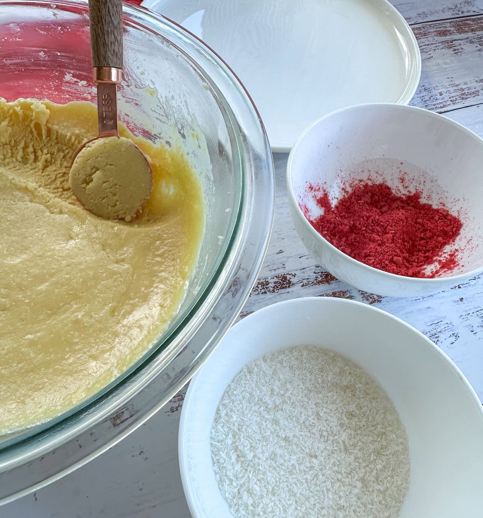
[request] Which is closest to the camera between the crushed red powder clump and the spot at 65,307?
1) the spot at 65,307
2) the crushed red powder clump
[reply] 1
[request] Which is closest to the camera between the spot at 10,314 and the spot at 283,253?
1) the spot at 10,314
2) the spot at 283,253
[reply] 1
[request] Which is closest to the camera between the scoop of dough in spoon and the spot at 429,99?
1) the spot at 429,99
2) the scoop of dough in spoon
[reply] 2
[request] How far are the crushed red powder clump seen at 389,230 and the scoop of dough in spoon seen at 111,178 from each other?
1) 64 mm
2) 135 mm
[reply] 2
